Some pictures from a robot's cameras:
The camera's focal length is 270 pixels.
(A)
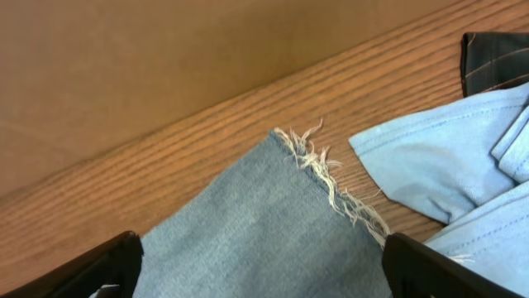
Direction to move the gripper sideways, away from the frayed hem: left.
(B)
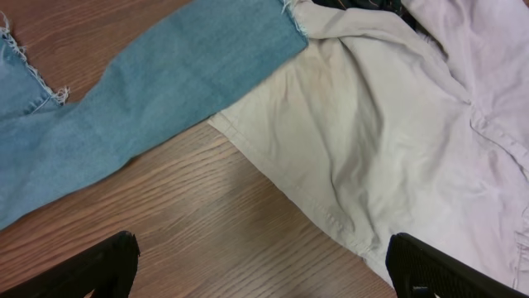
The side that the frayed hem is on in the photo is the left.
